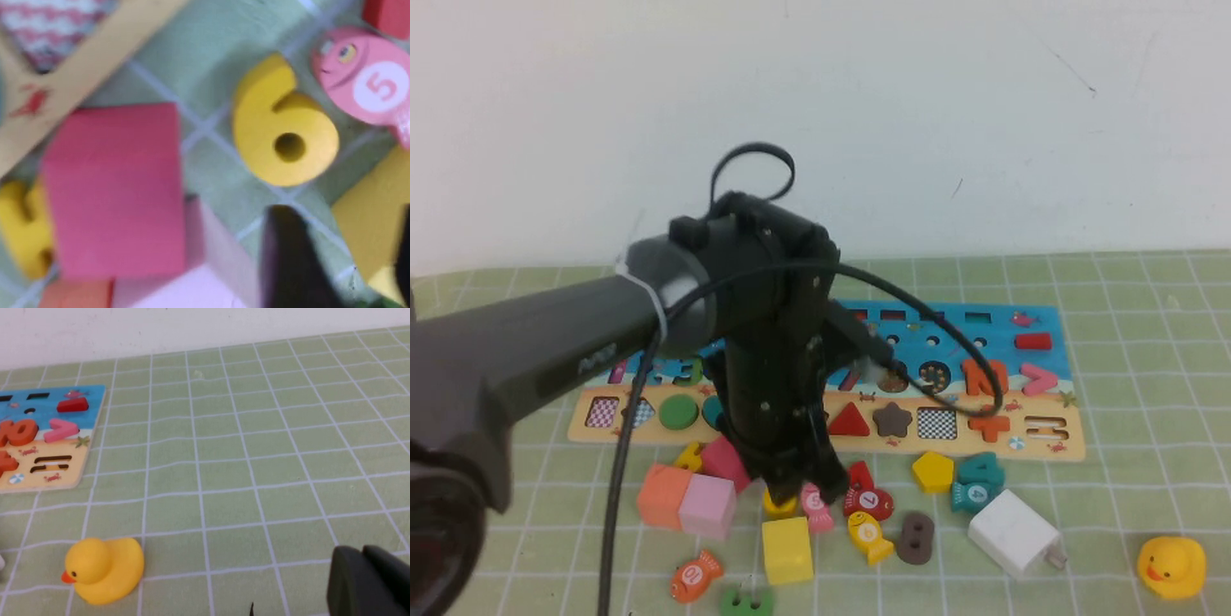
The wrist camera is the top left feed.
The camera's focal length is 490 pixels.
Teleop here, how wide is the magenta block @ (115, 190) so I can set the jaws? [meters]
It measures about 0.036 meters.
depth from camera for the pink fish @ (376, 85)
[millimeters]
Roughly 132 millimeters from the viewpoint.
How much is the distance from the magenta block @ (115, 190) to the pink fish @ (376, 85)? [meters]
Just about 0.074 meters.
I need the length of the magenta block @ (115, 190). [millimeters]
I make the magenta block @ (115, 190) about 50 millimeters.
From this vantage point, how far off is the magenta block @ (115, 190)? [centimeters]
I'd say 12.7 centimeters.
